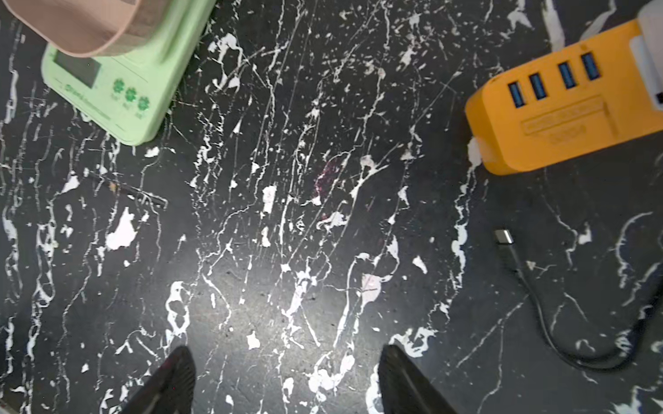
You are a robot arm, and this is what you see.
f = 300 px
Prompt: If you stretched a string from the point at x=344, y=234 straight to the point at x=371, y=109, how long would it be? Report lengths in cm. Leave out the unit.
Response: 8.2

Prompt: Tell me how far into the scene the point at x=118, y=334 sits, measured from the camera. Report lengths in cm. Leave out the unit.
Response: 25.3

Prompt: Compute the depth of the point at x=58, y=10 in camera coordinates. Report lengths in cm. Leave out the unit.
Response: 18.5

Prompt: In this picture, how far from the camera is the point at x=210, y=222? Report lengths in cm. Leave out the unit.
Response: 23.1

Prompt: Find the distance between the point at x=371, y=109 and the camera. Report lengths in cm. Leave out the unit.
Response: 20.6

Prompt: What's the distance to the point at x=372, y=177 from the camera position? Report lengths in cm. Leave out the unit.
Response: 20.9

